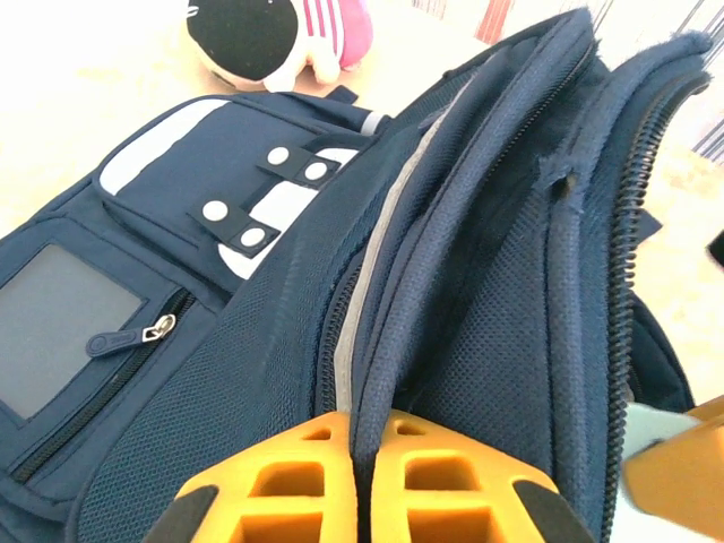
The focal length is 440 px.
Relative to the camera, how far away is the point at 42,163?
0.379 m

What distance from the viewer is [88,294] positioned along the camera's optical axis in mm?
262

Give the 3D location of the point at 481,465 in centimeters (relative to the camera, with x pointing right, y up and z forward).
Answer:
(1.9, -3.0, 6.7)

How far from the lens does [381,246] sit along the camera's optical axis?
92 mm

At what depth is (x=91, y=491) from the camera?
0.530 ft

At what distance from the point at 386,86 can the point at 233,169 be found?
9.23 inches

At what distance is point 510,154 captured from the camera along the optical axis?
0.301 feet

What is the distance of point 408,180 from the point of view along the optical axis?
0.311 feet

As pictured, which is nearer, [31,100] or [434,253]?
[434,253]

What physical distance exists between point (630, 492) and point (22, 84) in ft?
1.853

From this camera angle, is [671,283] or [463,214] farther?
[671,283]

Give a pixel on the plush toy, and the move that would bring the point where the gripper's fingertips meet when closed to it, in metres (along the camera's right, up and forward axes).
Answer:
(272, 34), offset (-0.076, 0.241, 0.292)

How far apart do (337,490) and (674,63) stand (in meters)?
0.104

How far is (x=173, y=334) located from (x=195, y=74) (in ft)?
1.027

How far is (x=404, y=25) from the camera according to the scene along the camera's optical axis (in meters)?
0.522

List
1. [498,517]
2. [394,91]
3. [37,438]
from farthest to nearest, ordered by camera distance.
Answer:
[394,91] > [37,438] > [498,517]

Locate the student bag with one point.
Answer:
(226, 339)

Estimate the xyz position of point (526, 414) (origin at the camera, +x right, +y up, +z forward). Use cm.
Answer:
(2.9, -2.5, 7.5)

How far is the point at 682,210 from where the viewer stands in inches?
16.13
